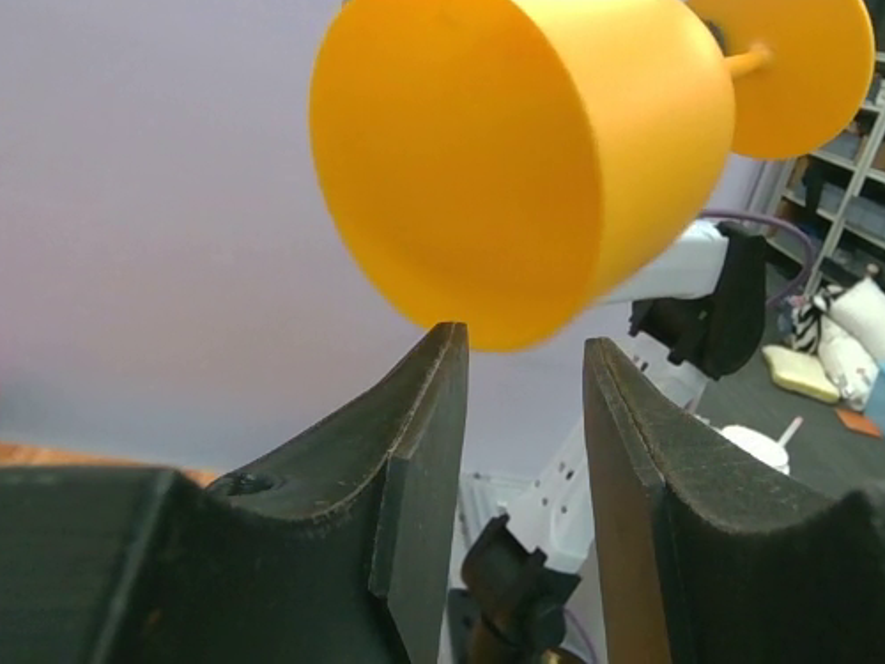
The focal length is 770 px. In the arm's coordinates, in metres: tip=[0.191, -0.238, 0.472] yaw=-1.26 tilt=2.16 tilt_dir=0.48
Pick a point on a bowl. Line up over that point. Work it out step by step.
Bowl: at (523, 151)
Spot straight below the gripper: (521, 341)
Offset right in the image ≈ -0.009 m
Offset up in the image ≈ 0.000 m
Image right, in the arm's axes = (cos(yaw), sin(yaw)) = (cos(-1.26), sin(-1.26)) = (0.306, -0.952)
Image up, in the arm's axes = (-sin(yaw), cos(yaw)) = (0.952, 0.306)
Move = offset right × image right + offset up × image up = -0.009 × (0.306, -0.952) + 0.000 × (0.952, 0.306) = (-0.003, 0.009) m
Goal = tip + move = (0.191, -0.238) + (-0.003, 0.009) = (0.188, -0.229) m
Distance to move = √((-0.003)² + 0.009²) = 0.009 m
Lined up already (within 0.02 m)? 0.009 < 0.02, so yes
